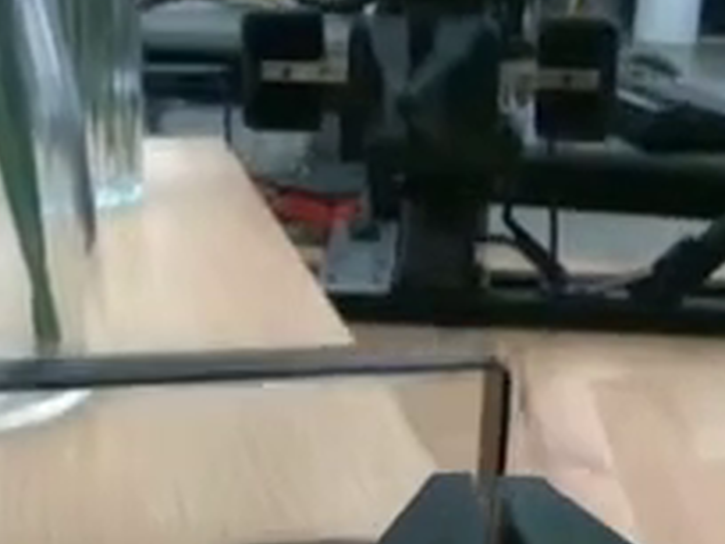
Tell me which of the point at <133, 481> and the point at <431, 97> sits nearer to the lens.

The point at <133, 481> is in front.

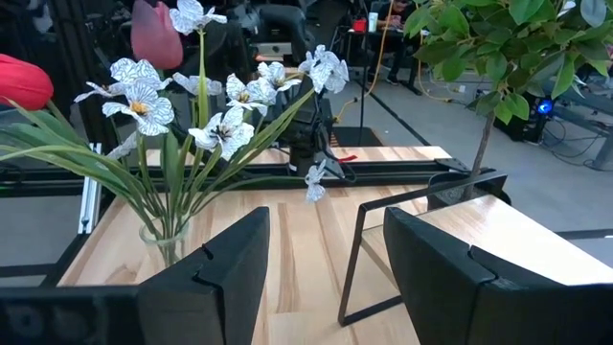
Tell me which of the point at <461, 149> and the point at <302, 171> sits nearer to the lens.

The point at <302, 171> is in front.

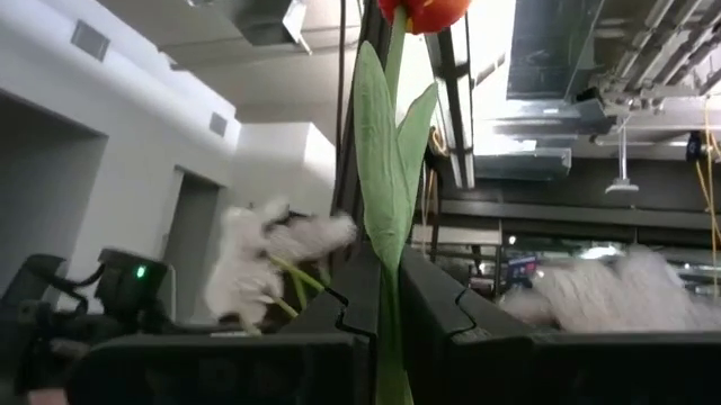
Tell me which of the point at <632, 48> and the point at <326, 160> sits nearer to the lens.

The point at <632, 48> is in front.

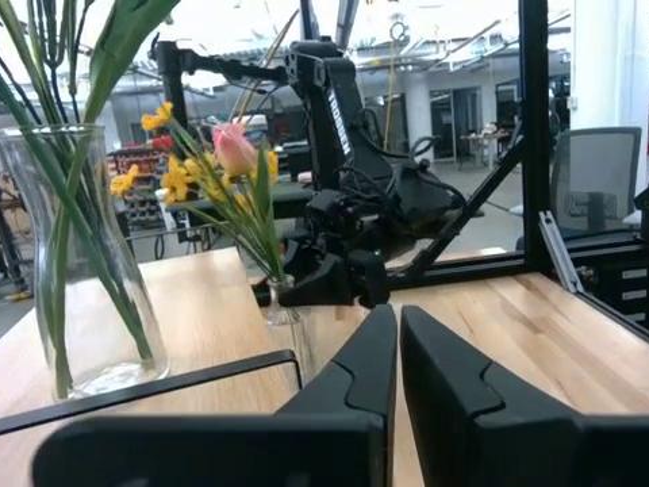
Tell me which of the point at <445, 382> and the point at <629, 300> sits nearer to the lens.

The point at <445, 382> is in front.

